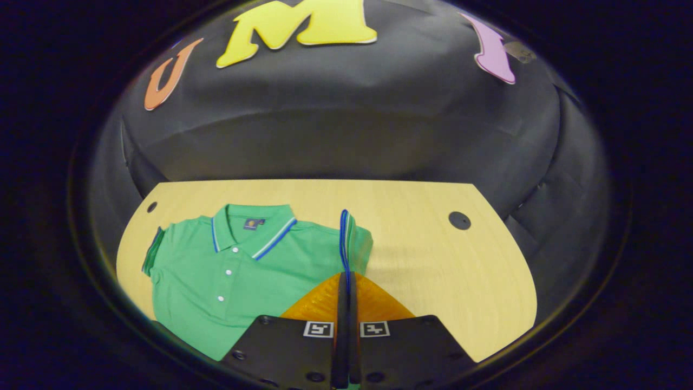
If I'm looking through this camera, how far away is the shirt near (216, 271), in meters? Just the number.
0.19
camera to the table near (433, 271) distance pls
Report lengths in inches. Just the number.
9
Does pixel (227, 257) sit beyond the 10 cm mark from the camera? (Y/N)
Y
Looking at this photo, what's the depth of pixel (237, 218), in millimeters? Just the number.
291
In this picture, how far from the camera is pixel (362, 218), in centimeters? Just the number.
31
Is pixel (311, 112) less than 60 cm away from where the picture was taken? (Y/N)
Y
